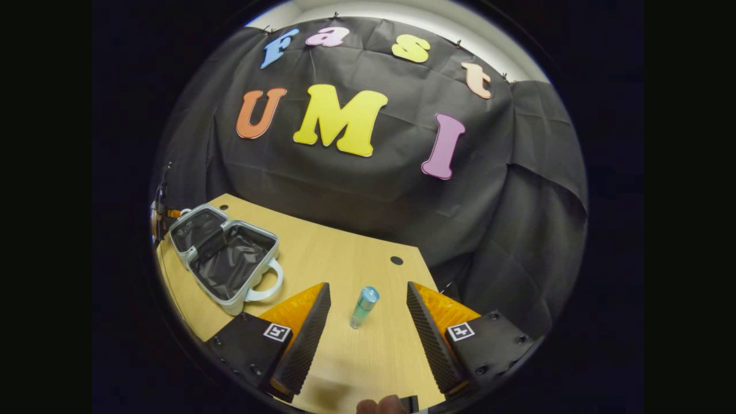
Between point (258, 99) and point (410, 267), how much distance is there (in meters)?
1.133

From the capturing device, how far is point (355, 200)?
76.2 centimetres

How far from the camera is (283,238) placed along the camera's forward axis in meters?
0.597

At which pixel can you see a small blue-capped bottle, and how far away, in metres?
[363,306], 0.282 metres

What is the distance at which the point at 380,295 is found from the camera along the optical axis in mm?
457

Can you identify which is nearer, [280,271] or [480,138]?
[280,271]

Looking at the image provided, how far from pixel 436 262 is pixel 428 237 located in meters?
0.185

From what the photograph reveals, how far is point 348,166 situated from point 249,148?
52.5 cm

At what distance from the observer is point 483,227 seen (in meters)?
0.817

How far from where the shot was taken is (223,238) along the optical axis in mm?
459

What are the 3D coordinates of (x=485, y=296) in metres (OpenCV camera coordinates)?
(0.587, 0.501, 0.691)

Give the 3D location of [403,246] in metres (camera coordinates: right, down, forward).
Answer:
(0.146, 0.181, 0.769)

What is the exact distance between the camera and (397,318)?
0.379 metres

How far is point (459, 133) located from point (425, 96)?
23.7 cm

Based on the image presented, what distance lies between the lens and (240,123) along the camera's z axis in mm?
660

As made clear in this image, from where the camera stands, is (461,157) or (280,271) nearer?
(280,271)

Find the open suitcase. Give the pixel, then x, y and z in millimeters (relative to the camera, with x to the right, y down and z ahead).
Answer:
(227, 259), at (-424, 164, 401)

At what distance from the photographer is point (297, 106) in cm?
64.3
